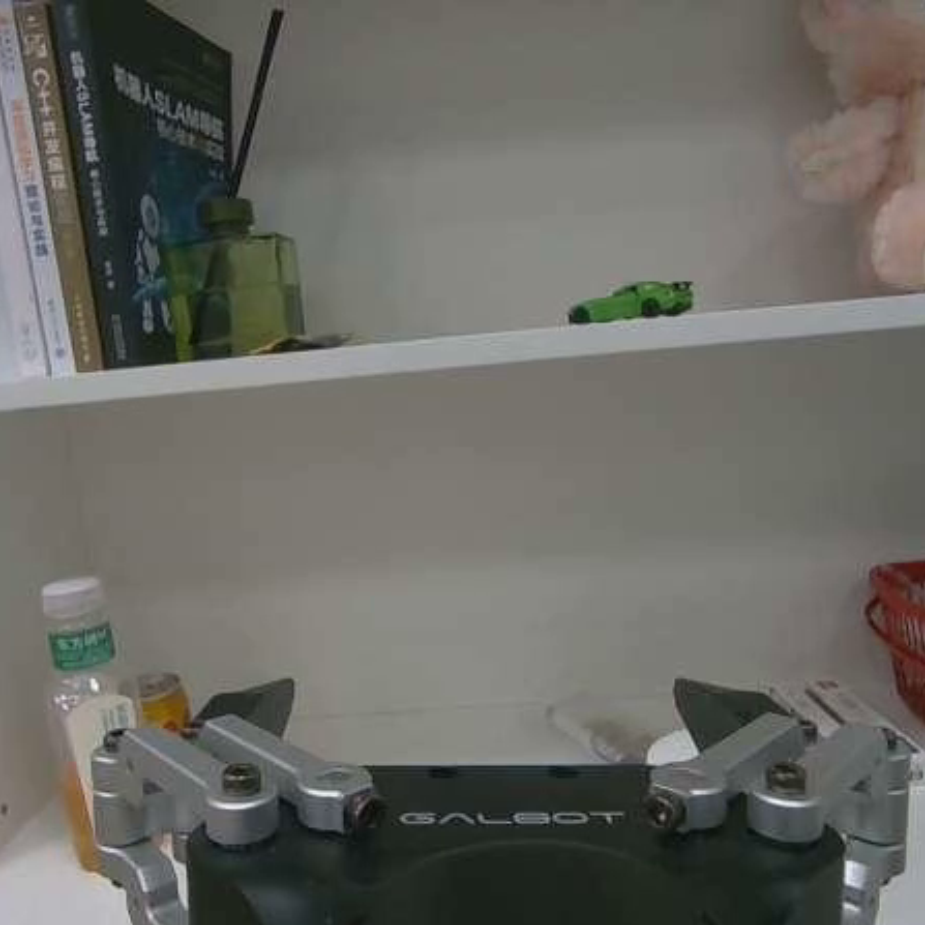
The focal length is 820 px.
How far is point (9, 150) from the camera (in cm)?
53.0
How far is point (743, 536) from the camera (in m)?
0.741
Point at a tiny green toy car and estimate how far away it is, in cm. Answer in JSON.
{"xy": [632, 301], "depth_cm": 52.0}
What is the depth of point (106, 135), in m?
0.529
